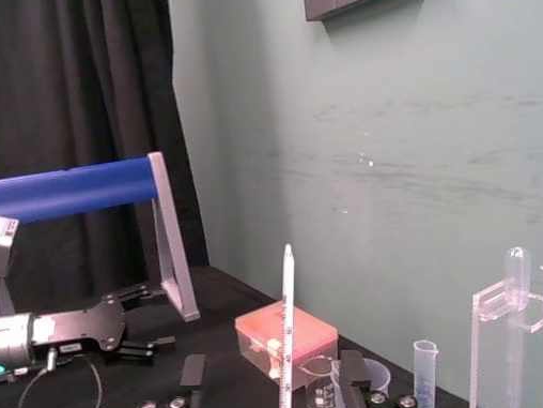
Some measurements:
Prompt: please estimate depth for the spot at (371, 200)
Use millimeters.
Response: Roughly 871 millimeters.

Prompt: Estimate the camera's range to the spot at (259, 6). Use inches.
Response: Roughly 40.7 inches.

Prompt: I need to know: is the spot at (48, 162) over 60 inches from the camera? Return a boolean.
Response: False

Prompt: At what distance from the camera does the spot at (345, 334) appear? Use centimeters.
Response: Roughly 104.4 centimeters.

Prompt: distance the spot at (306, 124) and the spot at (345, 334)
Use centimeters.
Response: Roughly 52.1 centimeters.

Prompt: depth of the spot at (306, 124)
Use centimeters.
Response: Roughly 99.0 centimeters.

